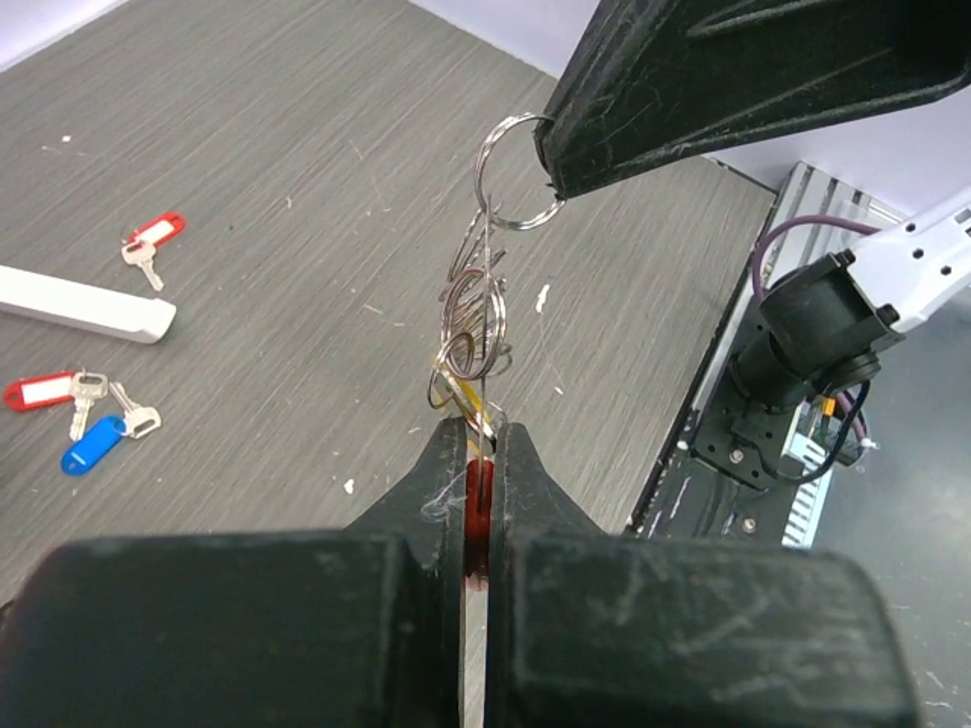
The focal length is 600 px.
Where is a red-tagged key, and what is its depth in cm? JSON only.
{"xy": [163, 228], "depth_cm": 50.2}
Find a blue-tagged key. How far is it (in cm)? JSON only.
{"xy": [82, 455], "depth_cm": 40.8}
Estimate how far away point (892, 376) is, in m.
0.555
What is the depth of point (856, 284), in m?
0.392
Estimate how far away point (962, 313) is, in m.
0.608
